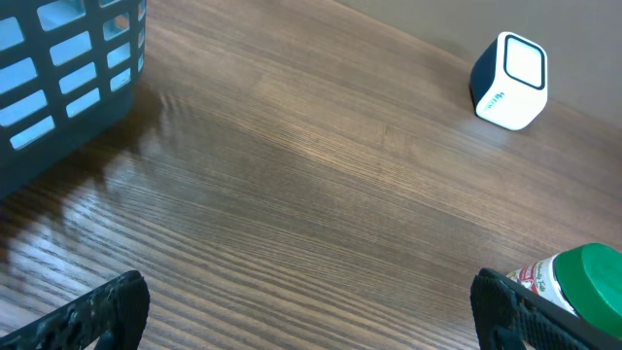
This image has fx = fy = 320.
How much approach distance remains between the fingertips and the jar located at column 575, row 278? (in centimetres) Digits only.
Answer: 9.3
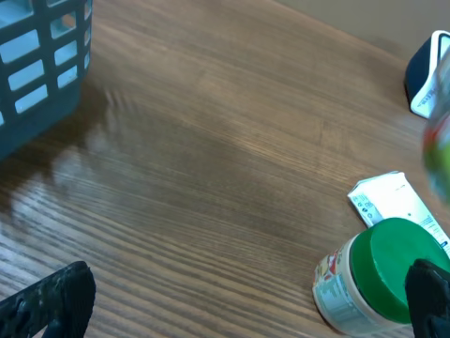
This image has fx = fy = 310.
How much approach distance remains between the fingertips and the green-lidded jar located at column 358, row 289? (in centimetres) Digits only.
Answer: 7.2
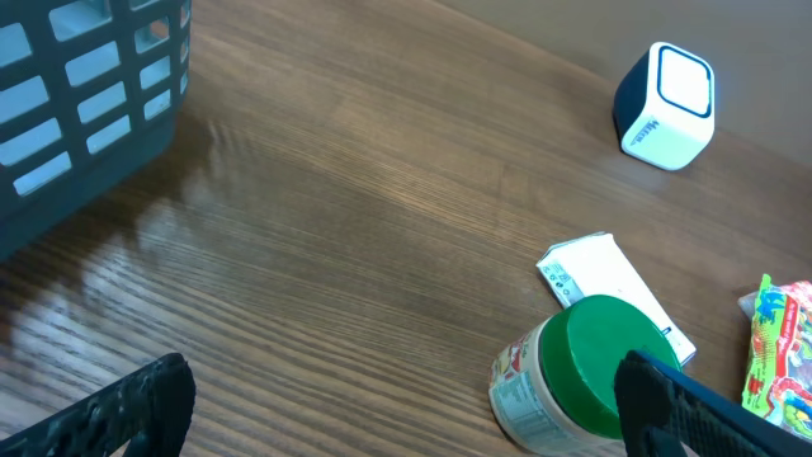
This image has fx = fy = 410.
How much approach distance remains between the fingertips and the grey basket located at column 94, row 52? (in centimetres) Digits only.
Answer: 12.3
